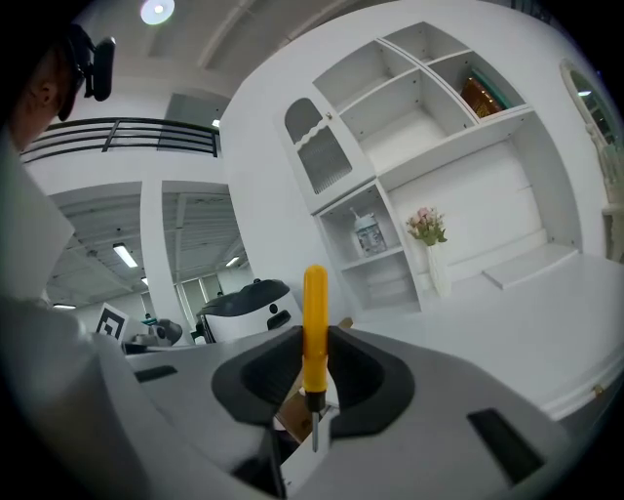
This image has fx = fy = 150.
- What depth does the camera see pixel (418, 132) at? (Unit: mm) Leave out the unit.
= 487
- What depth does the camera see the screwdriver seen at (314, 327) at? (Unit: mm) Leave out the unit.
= 103
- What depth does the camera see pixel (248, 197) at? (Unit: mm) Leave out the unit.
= 1334
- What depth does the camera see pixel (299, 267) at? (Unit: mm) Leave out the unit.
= 1048
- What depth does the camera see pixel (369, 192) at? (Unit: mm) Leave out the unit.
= 523
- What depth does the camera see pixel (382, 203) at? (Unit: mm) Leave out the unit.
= 644
